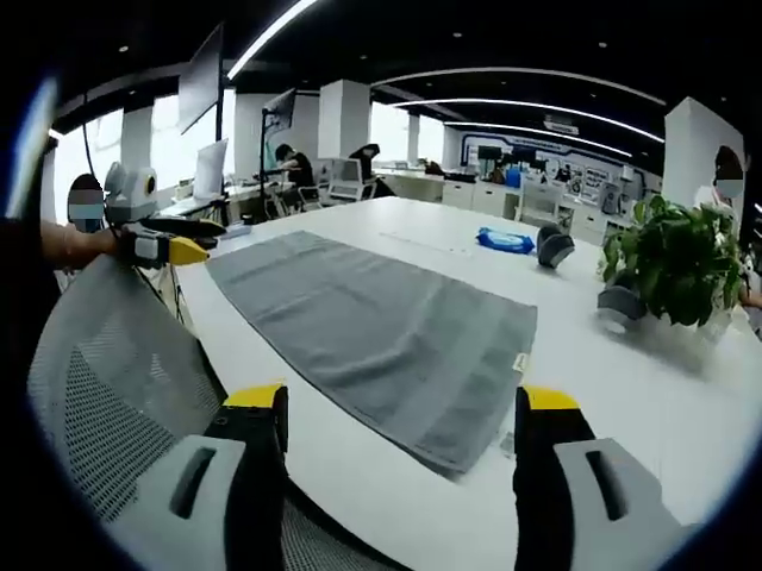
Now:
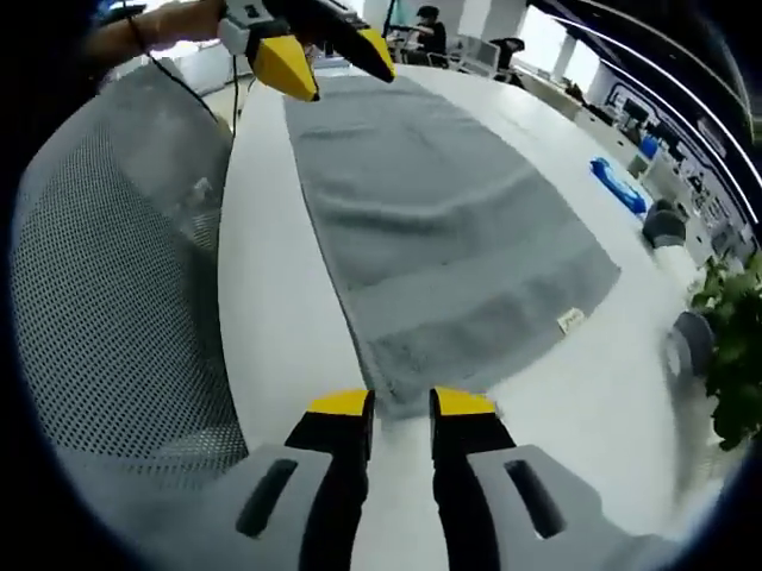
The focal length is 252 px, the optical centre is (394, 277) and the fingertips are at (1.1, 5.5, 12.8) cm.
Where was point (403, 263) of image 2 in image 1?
[401, 392]
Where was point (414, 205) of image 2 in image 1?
[381, 350]
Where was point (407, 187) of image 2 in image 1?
[368, 338]
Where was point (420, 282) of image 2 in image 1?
[419, 397]
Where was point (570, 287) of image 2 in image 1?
[509, 343]
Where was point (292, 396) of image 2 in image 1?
[391, 501]
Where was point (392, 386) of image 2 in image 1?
[448, 458]
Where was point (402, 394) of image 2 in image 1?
[457, 460]
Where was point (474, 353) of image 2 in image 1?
[476, 417]
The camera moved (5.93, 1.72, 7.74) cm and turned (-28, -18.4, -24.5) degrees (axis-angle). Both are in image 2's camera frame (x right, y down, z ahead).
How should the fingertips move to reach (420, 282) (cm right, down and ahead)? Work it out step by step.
In image 1: (419, 397)
Lens distortion: too large to triangulate
Estimated depth ~ 18.8 cm
Right of the camera = (x - centre x) * depth / focal length = (420 - 394) * 18.8 / 252 = 1.9 cm
Down from the camera = (y - centre y) * depth / focal length = (282 - 277) * 18.8 / 252 = 0.4 cm
From the fingertips = (right, down, depth) - fingertips = (1.9, 0.4, 18.8) - (1.1, 5.5, 12.8) = (0.8, -5.1, 6.0) cm
Between the fingers? no
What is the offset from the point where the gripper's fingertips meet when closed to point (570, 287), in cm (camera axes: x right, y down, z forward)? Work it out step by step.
In image 1: (509, 343)
Lens distortion: too large to triangulate
Estimated depth ~ 20.8 cm
Right of the camera ~ 17.7 cm
Down from the camera ~ 1.0 cm
From the fingertips = (right, down, depth) - fingertips = (17.7, 1.0, 20.8) - (1.1, 5.5, 12.8) = (16.6, -4.5, 8.0) cm
Between the fingers? no
